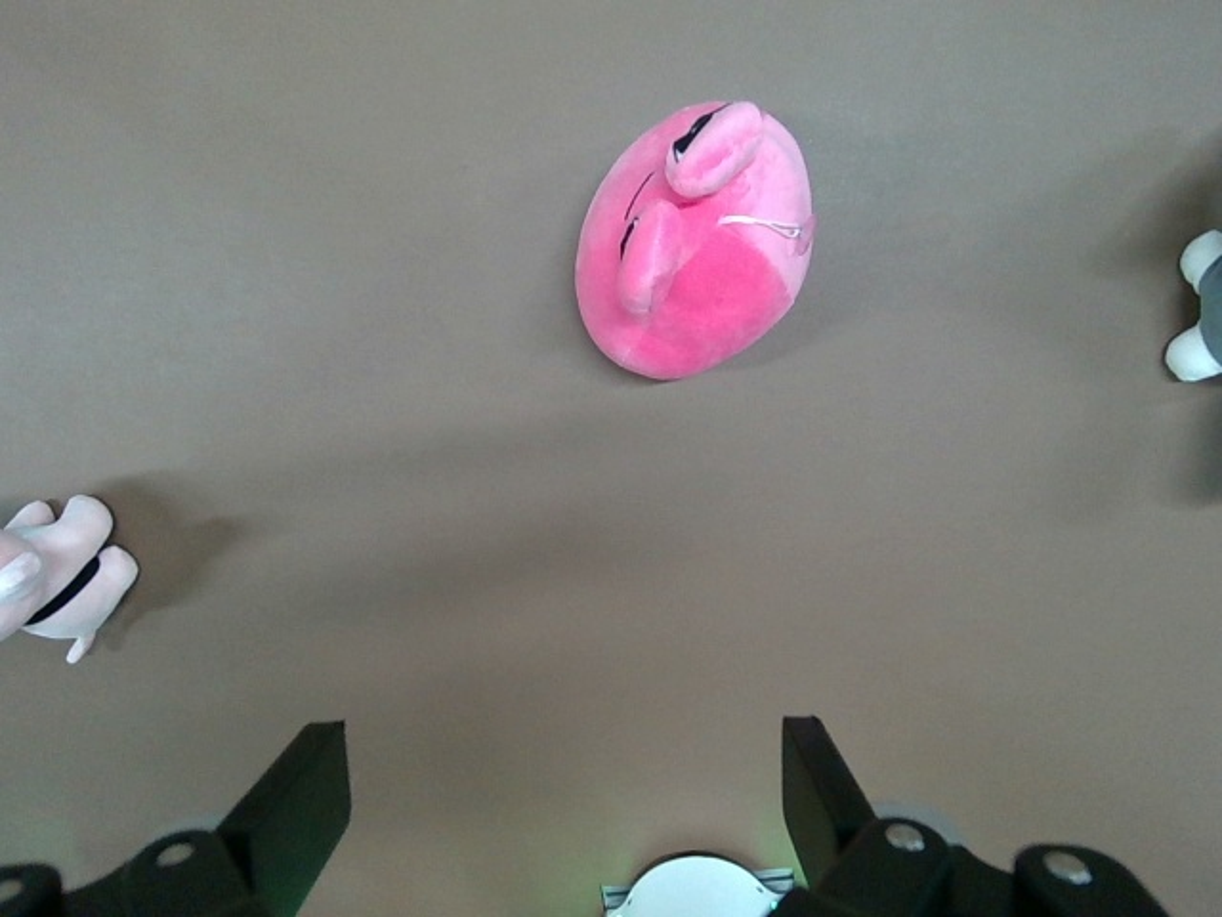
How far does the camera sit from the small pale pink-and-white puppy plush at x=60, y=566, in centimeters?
roughly 59.1 cm
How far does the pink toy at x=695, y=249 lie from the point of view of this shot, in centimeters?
roughly 44.1 cm
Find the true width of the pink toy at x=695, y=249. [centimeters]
roughly 17.9 cm
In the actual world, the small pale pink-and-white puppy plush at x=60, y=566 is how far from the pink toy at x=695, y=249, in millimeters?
roughly 561 mm
